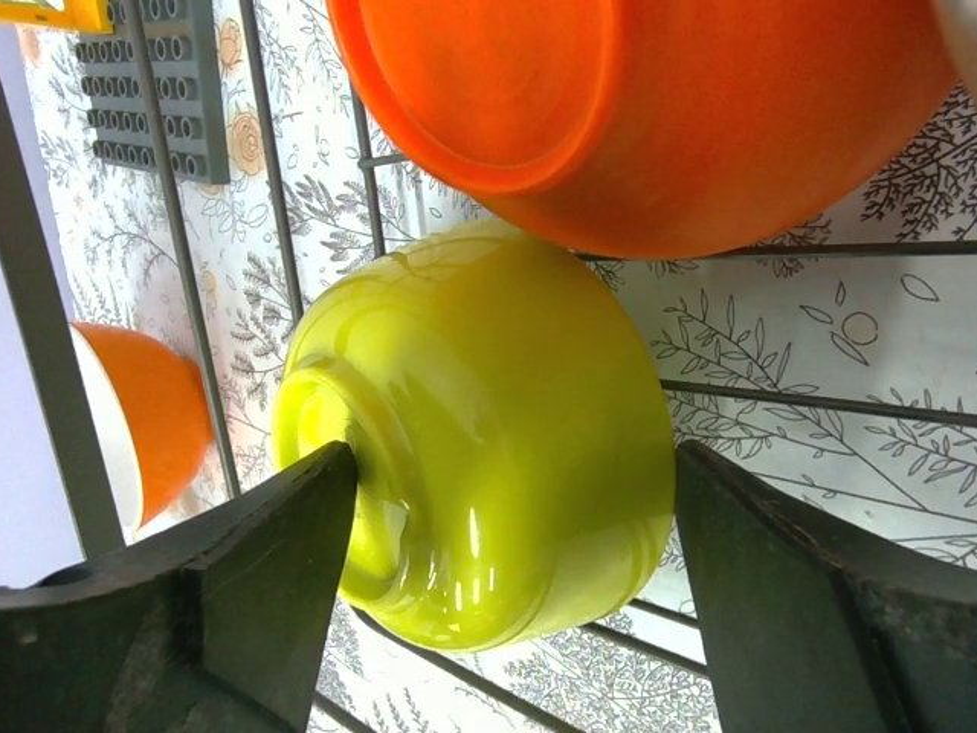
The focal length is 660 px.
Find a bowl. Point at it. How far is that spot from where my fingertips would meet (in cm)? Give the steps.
Where the fingertips would meet: pixel (514, 455), depth ≈ 14.9 cm
Bowl: pixel (652, 129), depth ≈ 8.1 cm
Forward = object depth − fingertip depth = 8.1 − 14.9 = -6.8 cm
Right of the fingertips ≈ 1.7 cm
Down from the fingertips ≈ -4.8 cm
Distance = √(forward² + right² + down²) = √((-6.8)² + 1.7² + (-4.8)²) = 8.5 cm
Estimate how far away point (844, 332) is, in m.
0.146
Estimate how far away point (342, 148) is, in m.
0.243
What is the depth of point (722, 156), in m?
0.085
